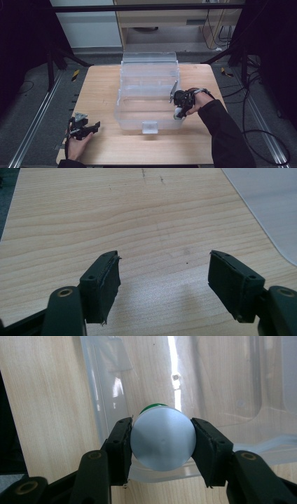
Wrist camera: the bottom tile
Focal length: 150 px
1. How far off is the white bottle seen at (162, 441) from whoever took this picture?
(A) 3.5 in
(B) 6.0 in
(A)
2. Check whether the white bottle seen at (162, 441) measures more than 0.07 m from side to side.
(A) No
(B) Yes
(A)
